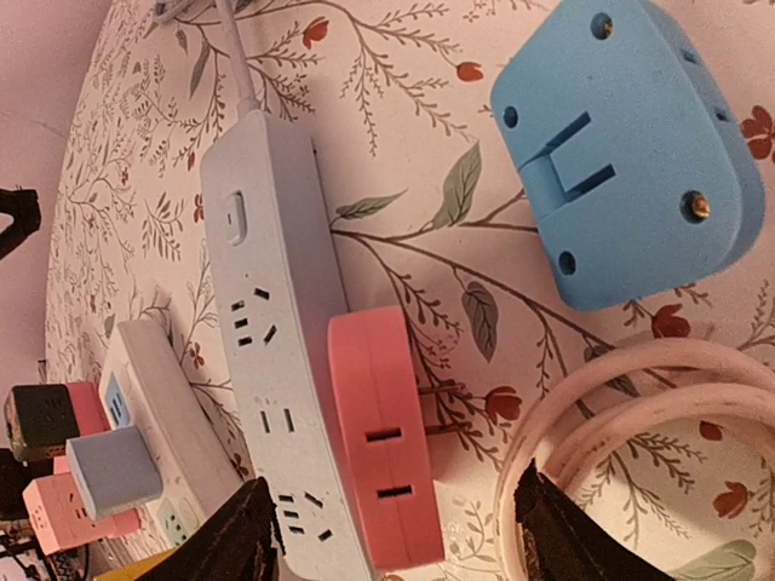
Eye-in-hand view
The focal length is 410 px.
(1) Measuring the gap starting at the blue cube adapter at (636,166) and ending at the gripper, which direction would the ruler point, from the camera's view, right or left?
Solution: Left.
(2) Suppose the camera faces due south. Is the white power strip at (275,271) on the east or west side of the blue cube adapter at (636,166)?
Solution: East.
(3) Once the picture is rotated 180 degrees, which would have the larger top-origin y pixel value, the blue cube adapter at (636,166) or the white power strip at (275,271)?
Solution: The blue cube adapter.
